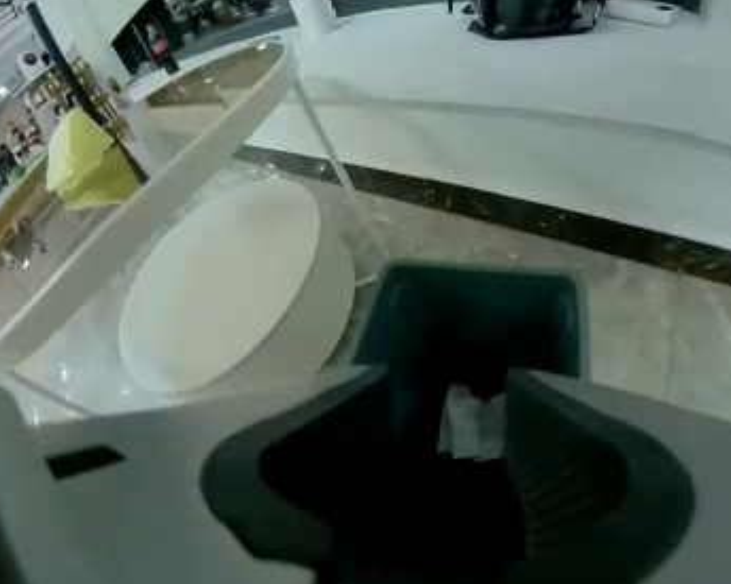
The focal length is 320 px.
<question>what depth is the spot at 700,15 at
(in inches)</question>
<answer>7.5 in.</answer>
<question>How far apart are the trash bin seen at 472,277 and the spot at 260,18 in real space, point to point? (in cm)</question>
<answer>132.1 cm.</answer>
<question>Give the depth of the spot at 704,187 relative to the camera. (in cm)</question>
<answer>27.1 cm.</answer>
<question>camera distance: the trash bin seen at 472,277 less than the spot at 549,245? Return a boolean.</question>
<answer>True</answer>
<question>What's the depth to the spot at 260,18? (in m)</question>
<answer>0.960 m.</answer>
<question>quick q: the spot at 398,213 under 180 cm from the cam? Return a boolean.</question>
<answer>True</answer>
